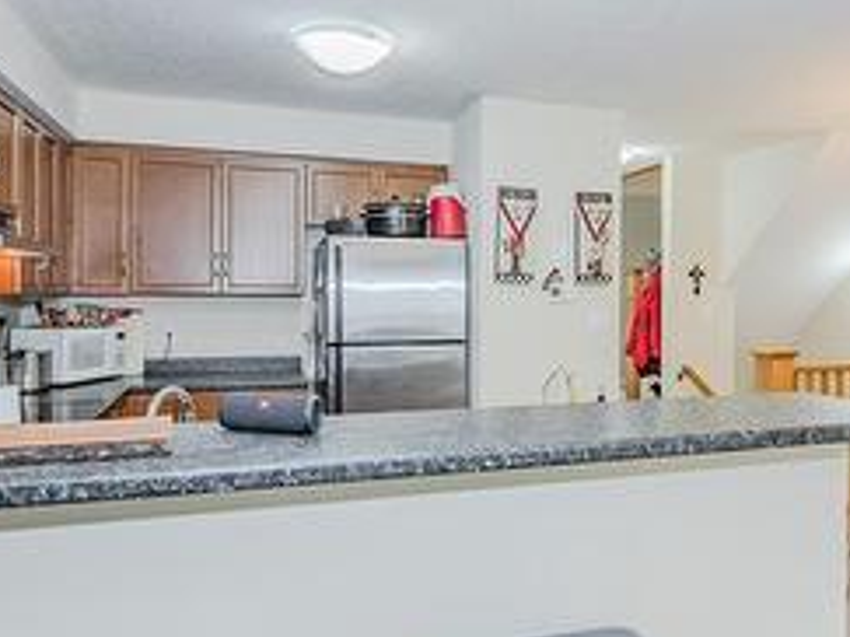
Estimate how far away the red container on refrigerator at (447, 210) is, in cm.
396.0
